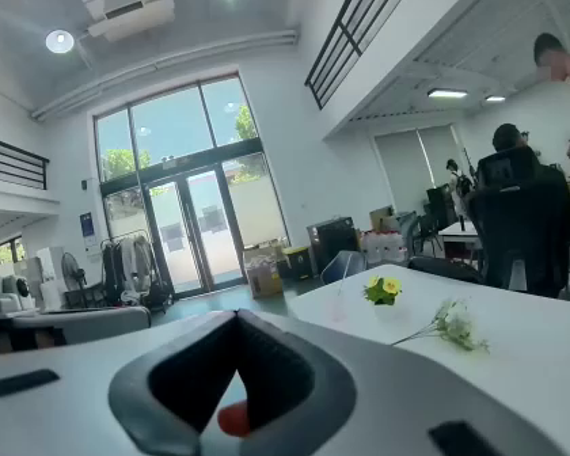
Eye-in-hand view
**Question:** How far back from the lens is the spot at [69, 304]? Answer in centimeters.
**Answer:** 231.0 centimeters

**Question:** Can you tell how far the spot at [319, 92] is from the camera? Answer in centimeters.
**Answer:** 351.3 centimeters

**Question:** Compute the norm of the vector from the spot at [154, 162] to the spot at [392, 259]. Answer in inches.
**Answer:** 179.0 inches

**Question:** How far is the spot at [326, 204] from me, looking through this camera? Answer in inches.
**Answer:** 149.5 inches

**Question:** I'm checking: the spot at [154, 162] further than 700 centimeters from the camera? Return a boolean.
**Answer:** false

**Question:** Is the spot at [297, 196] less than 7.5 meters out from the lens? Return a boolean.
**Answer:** true

